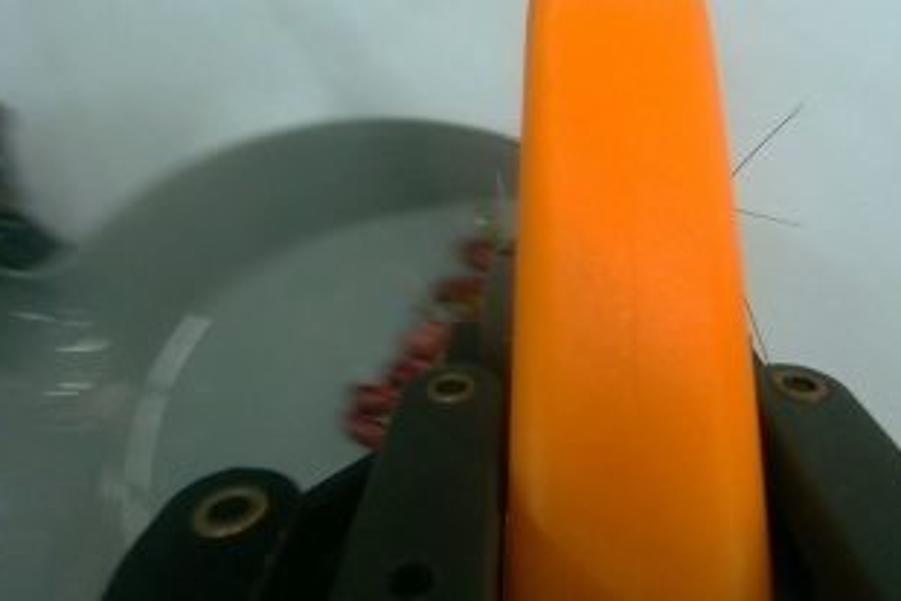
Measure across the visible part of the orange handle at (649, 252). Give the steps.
Real size ≈ 2.6 cm
Endpoints: (518, 252), (736, 252)
Size in pixels = 736 − 518 = 218 px
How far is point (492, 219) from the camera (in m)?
0.206
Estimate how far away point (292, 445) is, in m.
0.178
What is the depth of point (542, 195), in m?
0.076
